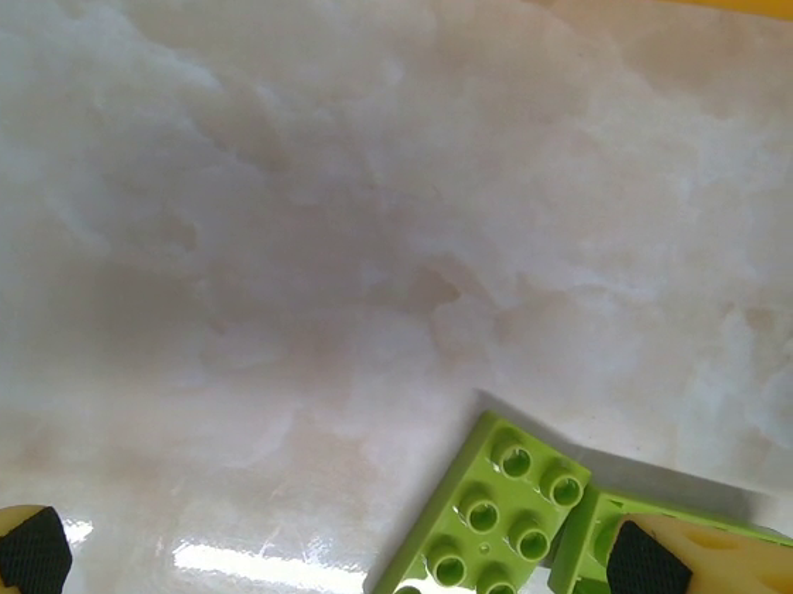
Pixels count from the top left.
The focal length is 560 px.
How far ahead of the fingertips is the lime green brick seen at 499,507, measured along the gripper's pointing direction?
Answer:
Approx. 41 millimetres
